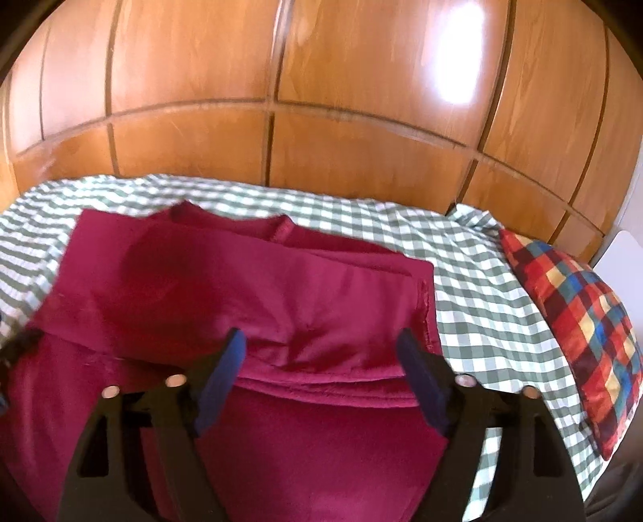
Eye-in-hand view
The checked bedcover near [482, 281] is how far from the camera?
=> Around 11.7 in.
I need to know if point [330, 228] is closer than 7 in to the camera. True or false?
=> false
